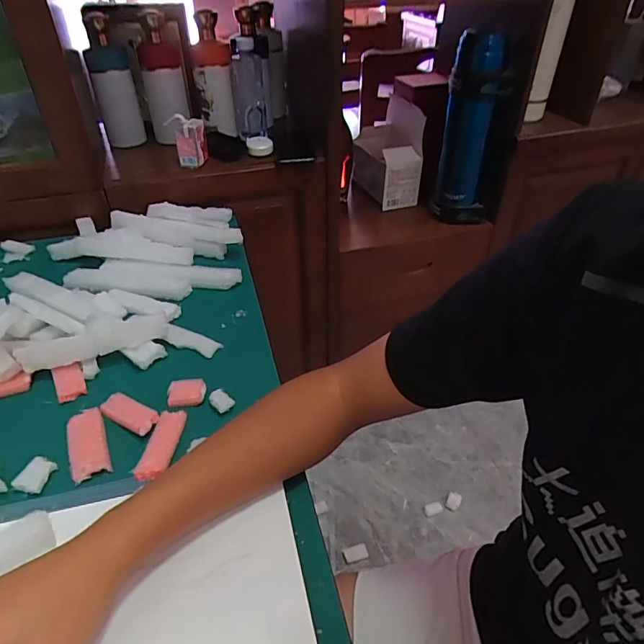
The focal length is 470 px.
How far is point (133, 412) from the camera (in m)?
0.468
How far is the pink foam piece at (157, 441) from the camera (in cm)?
44.6
